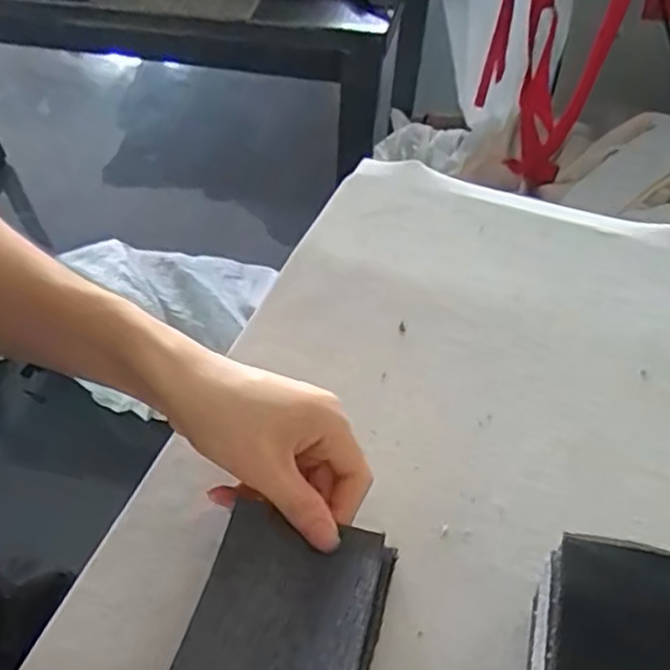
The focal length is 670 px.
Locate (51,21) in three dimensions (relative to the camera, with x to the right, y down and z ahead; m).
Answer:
(-0.363, -0.393, 0.926)

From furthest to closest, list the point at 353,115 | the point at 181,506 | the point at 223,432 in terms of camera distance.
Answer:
the point at 353,115, the point at 181,506, the point at 223,432

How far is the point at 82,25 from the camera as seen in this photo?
92.3 cm

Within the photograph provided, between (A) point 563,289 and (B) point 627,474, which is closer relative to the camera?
(B) point 627,474

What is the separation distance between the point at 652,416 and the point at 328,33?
61.9 centimetres

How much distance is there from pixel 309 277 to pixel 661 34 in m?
1.406

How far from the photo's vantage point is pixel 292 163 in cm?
210.3

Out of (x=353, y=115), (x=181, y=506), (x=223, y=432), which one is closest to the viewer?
(x=223, y=432)

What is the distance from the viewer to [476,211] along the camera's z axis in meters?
0.547

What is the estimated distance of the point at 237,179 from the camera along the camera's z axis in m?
2.275

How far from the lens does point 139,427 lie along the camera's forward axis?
1391 millimetres

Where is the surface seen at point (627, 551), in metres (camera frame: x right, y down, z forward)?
(0.136, 0.102, 0.299)

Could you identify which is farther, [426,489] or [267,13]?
[267,13]

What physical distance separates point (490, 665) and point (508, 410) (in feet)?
0.528

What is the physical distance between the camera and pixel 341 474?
1.162ft

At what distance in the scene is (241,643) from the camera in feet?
1.014

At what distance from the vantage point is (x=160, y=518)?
0.383 m

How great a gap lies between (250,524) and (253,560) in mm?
19

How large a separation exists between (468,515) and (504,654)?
79 mm

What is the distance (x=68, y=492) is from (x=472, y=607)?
1.220 meters

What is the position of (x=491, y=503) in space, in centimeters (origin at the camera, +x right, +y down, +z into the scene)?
(9.3, 10.1, 38.5)

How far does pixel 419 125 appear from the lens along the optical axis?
4.723 ft
